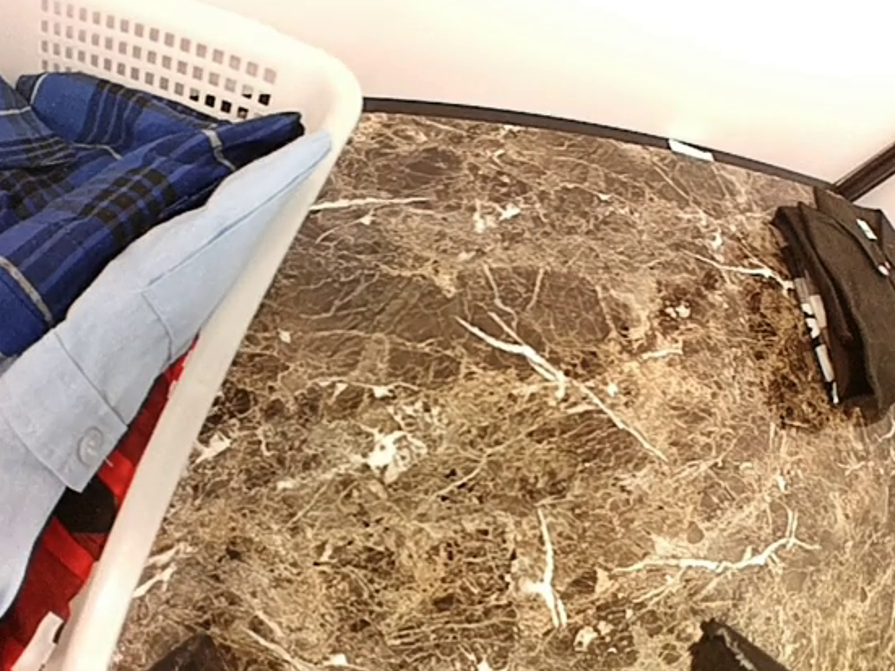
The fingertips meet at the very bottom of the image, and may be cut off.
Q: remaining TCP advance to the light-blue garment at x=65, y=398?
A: Around 6.4 centimeters
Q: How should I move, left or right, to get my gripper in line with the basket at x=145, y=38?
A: Left
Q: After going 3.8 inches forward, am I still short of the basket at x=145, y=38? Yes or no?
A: Yes
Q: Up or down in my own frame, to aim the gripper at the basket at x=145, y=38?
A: Up
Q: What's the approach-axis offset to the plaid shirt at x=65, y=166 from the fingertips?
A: Around 17.5 centimeters
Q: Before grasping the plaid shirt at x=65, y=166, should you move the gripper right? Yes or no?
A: No
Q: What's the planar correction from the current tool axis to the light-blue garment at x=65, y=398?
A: Left: 11.9 centimeters; up: 2.2 centimeters
